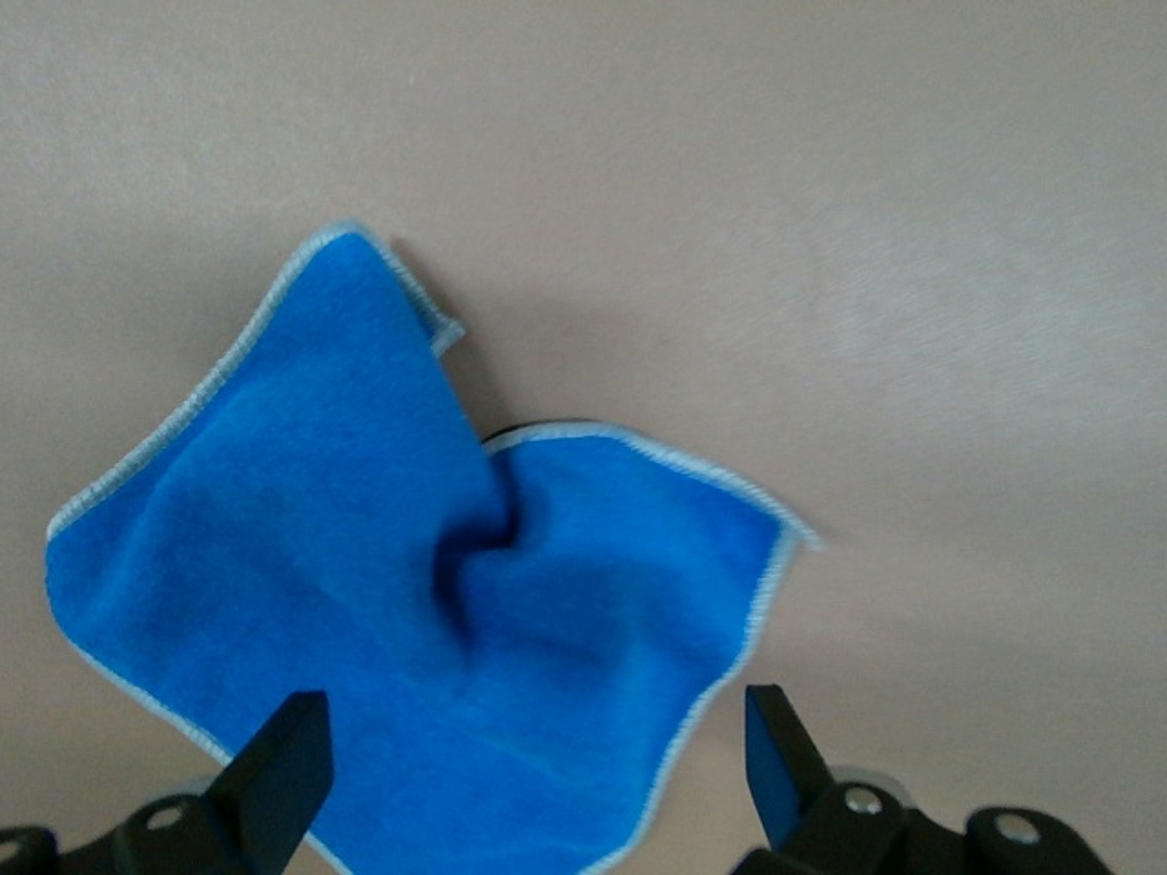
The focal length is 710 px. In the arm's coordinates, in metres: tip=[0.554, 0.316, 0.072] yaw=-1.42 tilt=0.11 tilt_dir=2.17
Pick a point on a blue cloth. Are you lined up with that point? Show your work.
Blue cloth: at (520, 611)
Where the gripper would land: (564, 621)
Offset right in the image ≈ -0.013 m
Offset up in the image ≈ 0.004 m
Image right, in the arm's axes = (cos(yaw), sin(yaw)) = (cos(-1.42), sin(-1.42)) = (0.150, -0.989)
Image up, in the arm's axes = (-sin(yaw), cos(yaw)) = (0.989, 0.150)
Move = offset right × image right + offset up × image up = -0.013 × (0.150, -0.989) + 0.004 × (0.989, 0.150) = (0.002, 0.013) m
Goal = tip + move = (0.554, 0.316) + (0.002, 0.013) = (0.556, 0.329) m
Distance to move = √(0.002² + 0.013²) = 0.013 m
Lined up (within 0.02 m)? 0.013 < 0.02, so yes
